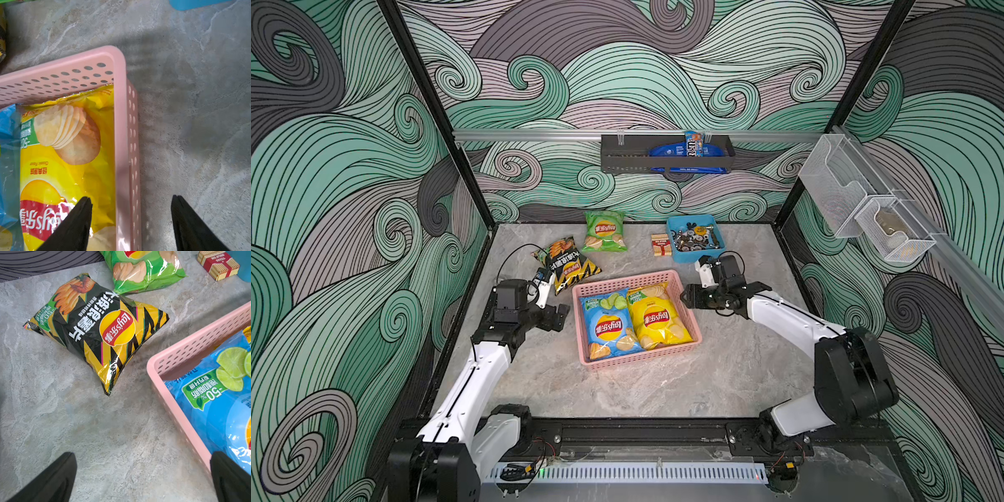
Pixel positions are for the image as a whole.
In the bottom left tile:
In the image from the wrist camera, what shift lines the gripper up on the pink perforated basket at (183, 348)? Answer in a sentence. The alignment correction needed for the pink perforated basket at (183, 348) in the end effector's frame is 6.3 cm to the right and 2.9 cm up.
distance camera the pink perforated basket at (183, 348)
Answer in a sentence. The camera is separated from the pink perforated basket at (183, 348) by 21.6 cm.
